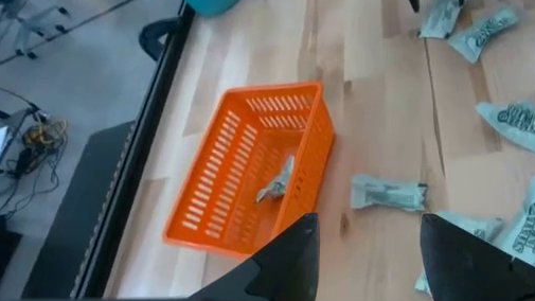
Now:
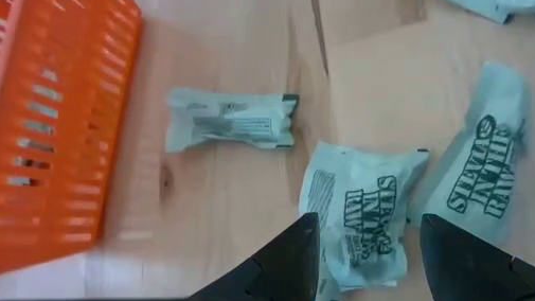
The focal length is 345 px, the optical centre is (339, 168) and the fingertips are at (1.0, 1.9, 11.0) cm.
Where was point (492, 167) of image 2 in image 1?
out of view
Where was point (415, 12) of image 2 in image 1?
[495, 146]
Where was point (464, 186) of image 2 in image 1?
[522, 238]
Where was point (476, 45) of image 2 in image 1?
[529, 166]
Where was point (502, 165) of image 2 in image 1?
out of view
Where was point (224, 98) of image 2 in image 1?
[384, 182]
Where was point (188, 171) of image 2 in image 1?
[358, 220]
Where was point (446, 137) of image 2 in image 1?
[512, 213]
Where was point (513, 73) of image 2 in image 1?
out of view
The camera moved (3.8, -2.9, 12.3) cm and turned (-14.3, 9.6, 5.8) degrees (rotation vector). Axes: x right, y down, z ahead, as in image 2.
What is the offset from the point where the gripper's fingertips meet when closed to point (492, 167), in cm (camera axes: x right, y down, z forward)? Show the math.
Same point in image 1: out of view, so can't triangulate
Depth: about 10.9 cm
Right of the camera = (x - centre x) * depth / focal length = (492 - 339) * 10.9 / 345 = 4.8 cm
Down from the camera = (y - centre y) * depth / focal length = (167 - 168) * 10.9 / 345 = 0.0 cm
From the fingertips = (right, down, depth) - fingertips = (4.8, 0.0, 10.9) - (1.0, 1.9, 11.0) = (3.8, -1.9, -0.1) cm
Between the fingers? no
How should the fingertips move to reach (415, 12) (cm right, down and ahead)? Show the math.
Same point in image 1: (495, 146)
Lens distortion: small
Without the rotation = (495, 146) rotated by (14.3, -9.6, -5.8) degrees = (428, 47)
Disparity in y = 47 - 12 = 35 px
Pixels from centre = 47 - 168 = -121 px
Depth = (focal length * move down - pixels from centre * move ahead) / disparity = (345 * (-2.9) - (-121) * 12.3) / 35 = (-1000.5 - (-1488.3)) / 35 = 487.8 / 35 = 13.9 cm
Right of the camera = (x - centre x) * depth / focal length = (415 - 339) * 13.9 / 345 = 3.1 cm
Down from the camera = (y - centre y) * depth / focal length = (12 - 168) * 13.9 / 345 = -6.3 cm
From the fingertips = (right, down, depth) - fingertips = (3.1, -6.3, 13.9) - (1.0, 1.9, 11.0) = (2.1, -8.2, 2.9) cm
Between the fingers? no
